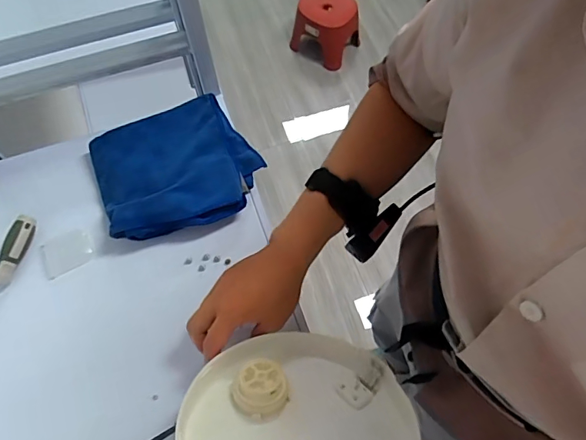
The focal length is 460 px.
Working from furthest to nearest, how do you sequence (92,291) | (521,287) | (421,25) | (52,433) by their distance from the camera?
1. (92,291)
2. (52,433)
3. (421,25)
4. (521,287)

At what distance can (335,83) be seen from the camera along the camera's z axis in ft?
6.205

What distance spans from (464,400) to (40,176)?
1.995ft

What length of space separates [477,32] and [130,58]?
453 mm

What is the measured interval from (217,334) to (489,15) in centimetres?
35.6

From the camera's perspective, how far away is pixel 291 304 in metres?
0.478

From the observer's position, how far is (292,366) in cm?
47.3

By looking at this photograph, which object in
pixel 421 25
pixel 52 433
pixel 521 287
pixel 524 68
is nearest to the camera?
pixel 524 68

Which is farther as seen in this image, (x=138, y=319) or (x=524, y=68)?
(x=138, y=319)

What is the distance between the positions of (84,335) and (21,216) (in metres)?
0.173

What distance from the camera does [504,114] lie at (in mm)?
275

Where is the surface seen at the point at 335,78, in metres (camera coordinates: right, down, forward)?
(0.179, -0.591, 1.922)

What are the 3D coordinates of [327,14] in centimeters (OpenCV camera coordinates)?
(13.9, -81.7, 182.5)

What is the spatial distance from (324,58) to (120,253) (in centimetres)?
157.3

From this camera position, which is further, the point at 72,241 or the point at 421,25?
the point at 72,241

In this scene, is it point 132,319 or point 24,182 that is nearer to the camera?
point 132,319

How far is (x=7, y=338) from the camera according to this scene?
1.755 feet

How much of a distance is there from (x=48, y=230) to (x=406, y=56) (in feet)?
1.581

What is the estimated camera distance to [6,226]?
23.38 inches

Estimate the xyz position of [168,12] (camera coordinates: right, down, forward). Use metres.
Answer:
(-0.166, -0.276, 0.611)

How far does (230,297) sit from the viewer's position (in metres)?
0.472

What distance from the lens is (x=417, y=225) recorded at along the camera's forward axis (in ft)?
2.050

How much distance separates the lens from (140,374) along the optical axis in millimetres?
527
